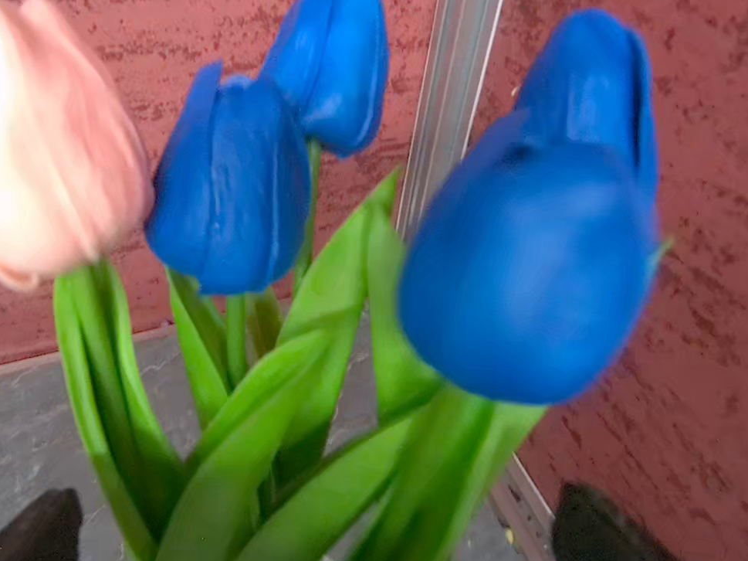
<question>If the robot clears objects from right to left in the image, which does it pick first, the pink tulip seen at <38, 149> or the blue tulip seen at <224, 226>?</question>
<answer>the blue tulip</answer>
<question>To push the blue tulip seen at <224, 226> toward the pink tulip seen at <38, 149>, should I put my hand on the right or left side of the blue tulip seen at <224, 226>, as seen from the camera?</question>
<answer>right</answer>
